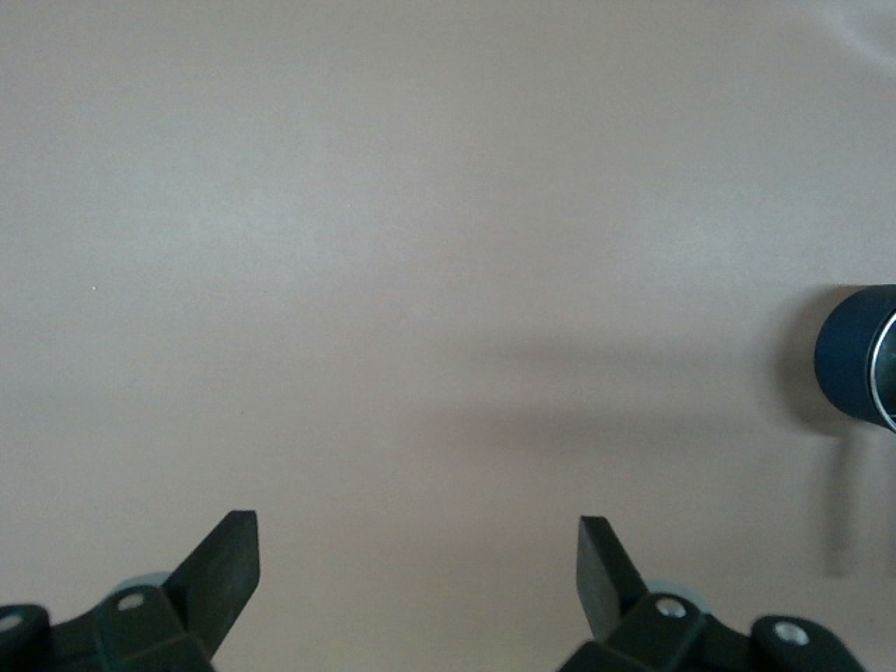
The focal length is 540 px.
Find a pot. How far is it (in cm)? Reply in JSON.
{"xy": [854, 367], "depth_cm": 56.2}
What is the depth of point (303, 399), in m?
0.61
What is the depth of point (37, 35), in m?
0.56
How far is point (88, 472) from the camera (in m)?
0.61
